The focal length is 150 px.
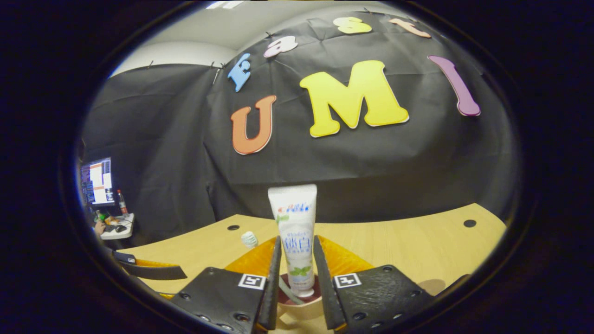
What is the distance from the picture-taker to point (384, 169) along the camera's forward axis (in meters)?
0.391

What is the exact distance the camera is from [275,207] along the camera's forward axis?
0.368 feet

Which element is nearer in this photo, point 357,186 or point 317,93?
point 357,186

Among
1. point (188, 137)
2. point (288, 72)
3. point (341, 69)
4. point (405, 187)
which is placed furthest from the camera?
point (188, 137)

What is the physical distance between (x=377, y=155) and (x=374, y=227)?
0.823ft

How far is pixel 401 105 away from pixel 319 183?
41.5cm

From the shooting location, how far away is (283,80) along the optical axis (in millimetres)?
608

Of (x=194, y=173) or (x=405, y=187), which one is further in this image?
(x=194, y=173)

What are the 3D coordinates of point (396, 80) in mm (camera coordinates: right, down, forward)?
(340, -351, 331)

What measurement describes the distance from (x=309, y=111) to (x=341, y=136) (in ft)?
0.580

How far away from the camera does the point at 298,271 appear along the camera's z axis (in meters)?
0.117

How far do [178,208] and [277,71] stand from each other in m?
1.232

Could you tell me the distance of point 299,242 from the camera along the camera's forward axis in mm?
113

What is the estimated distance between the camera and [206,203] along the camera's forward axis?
100.2cm

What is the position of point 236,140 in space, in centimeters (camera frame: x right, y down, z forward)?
(-33.8, -18.7, 76.3)

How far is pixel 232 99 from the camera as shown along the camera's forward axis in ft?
2.771

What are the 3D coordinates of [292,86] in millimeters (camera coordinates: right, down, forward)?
(-25, -432, 575)

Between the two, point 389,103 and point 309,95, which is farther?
point 309,95

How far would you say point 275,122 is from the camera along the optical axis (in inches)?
24.19

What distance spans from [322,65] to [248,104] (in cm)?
47.0

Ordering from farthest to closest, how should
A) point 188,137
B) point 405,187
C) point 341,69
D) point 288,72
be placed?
point 188,137, point 288,72, point 341,69, point 405,187

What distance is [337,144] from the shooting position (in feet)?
1.540

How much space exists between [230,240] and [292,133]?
0.497 metres
